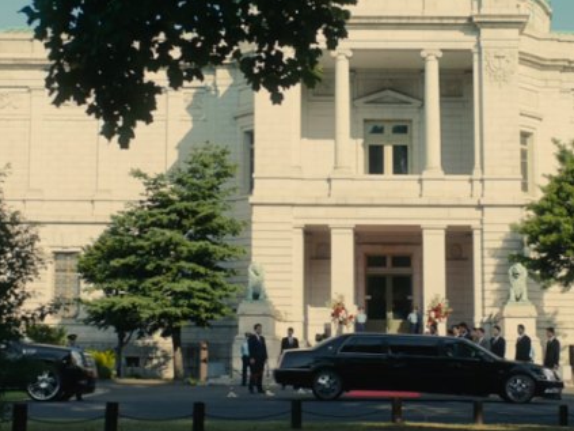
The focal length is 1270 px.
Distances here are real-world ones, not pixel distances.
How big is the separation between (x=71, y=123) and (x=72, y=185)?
2.72 meters

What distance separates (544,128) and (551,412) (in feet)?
103

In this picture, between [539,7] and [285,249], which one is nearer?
[285,249]

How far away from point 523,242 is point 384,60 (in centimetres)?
930

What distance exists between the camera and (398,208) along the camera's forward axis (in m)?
46.6

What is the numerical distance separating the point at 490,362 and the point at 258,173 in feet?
71.3

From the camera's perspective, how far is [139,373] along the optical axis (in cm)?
4982

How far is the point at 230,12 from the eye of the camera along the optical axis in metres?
15.7

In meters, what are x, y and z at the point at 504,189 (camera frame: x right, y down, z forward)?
(8.04, -0.95, 46.69)

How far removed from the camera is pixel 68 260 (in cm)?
5486

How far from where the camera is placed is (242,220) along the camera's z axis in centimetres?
4977

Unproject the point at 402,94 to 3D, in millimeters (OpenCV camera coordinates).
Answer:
(4644, -4870, 51065)

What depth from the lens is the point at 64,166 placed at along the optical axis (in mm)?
55762

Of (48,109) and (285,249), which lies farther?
(48,109)

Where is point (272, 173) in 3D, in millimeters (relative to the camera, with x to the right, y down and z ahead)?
(-542, -1554, 47149)

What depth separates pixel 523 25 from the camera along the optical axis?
156 feet

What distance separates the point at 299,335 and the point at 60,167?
50.3ft

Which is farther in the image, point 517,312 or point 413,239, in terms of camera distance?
point 413,239

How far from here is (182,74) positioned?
54.1 ft

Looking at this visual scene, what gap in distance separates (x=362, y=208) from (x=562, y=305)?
10.4 metres

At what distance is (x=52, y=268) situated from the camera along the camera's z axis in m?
54.7
